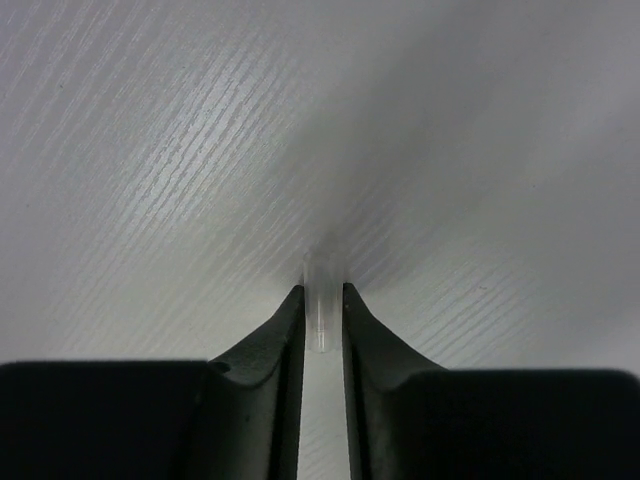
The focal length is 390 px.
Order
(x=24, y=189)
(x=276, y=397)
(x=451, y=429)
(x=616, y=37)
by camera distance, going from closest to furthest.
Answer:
(x=451, y=429), (x=276, y=397), (x=616, y=37), (x=24, y=189)

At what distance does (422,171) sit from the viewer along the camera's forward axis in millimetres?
130

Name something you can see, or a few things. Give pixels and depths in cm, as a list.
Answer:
- short translucent plastic tube (322, 305): 15.2 cm

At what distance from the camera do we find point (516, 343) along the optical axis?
0.16 meters

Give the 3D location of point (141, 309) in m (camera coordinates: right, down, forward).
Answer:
(-0.073, 0.027, 0.154)

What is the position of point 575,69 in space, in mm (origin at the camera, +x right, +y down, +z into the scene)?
(75, -52, 117)

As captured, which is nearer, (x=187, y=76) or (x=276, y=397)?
(x=276, y=397)

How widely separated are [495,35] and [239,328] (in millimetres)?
134

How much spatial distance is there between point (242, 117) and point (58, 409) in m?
0.10

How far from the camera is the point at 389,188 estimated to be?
0.435 ft

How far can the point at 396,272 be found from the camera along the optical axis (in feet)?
0.48

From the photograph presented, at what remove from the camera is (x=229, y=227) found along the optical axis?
0.456ft

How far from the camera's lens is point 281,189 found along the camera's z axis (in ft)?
0.44

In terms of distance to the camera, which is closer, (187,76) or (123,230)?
(187,76)

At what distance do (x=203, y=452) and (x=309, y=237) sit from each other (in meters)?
0.10

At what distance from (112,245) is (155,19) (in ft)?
0.26

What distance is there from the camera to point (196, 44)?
0.376ft

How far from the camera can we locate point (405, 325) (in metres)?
0.16
